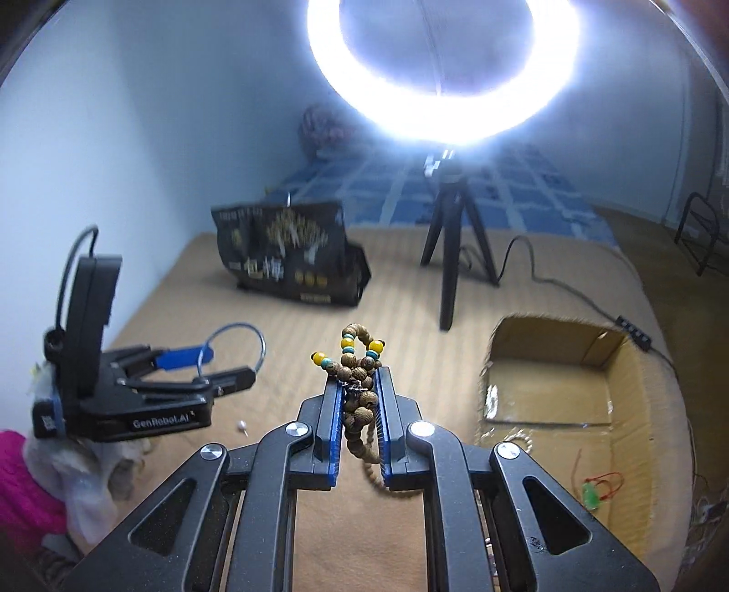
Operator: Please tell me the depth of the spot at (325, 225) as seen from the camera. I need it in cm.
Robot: 32.5 centimeters.
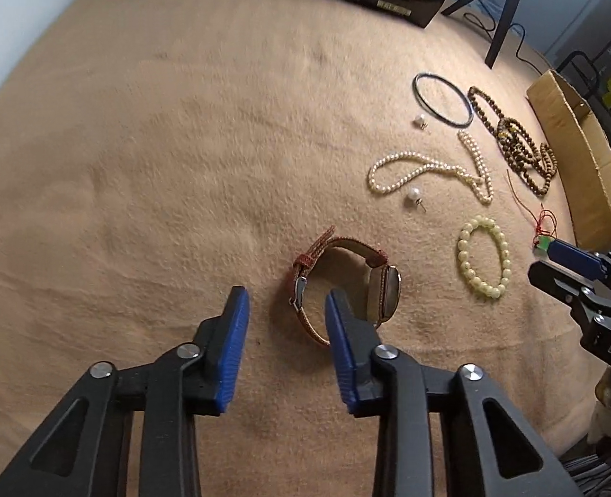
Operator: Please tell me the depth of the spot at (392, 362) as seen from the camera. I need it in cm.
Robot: 7.6 centimeters.
